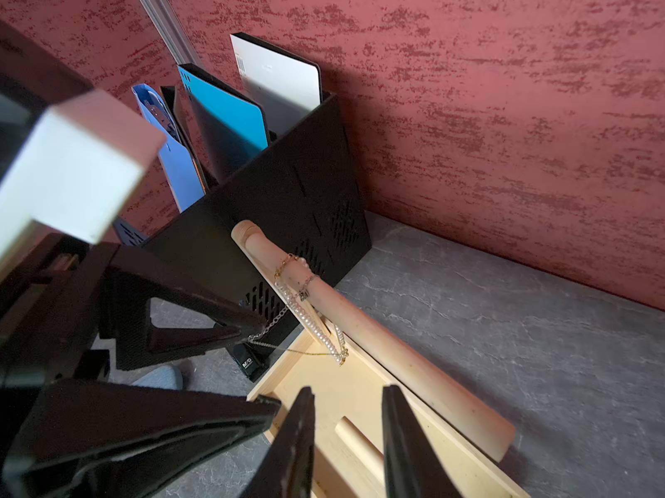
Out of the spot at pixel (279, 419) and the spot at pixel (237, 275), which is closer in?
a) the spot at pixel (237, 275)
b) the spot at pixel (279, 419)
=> a) the spot at pixel (237, 275)
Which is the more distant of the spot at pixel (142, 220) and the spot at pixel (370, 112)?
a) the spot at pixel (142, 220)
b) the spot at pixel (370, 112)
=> a) the spot at pixel (142, 220)
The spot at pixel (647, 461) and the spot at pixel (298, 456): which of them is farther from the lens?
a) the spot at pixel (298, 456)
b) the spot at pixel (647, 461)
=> b) the spot at pixel (647, 461)
